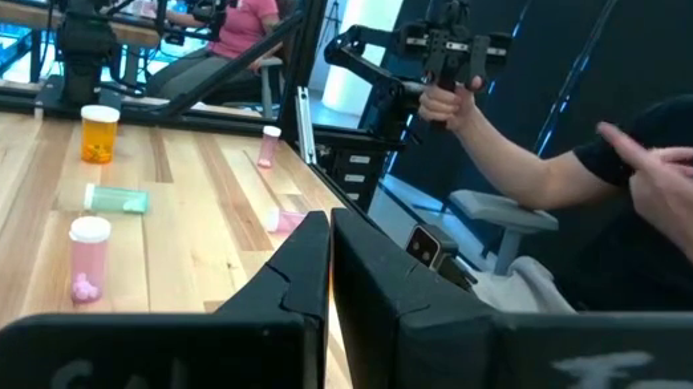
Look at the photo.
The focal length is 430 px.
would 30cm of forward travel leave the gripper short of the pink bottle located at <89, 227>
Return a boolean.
false
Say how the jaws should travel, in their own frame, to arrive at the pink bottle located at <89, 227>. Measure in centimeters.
Move 15.7cm left, 10.4cm down and 18.1cm forward.
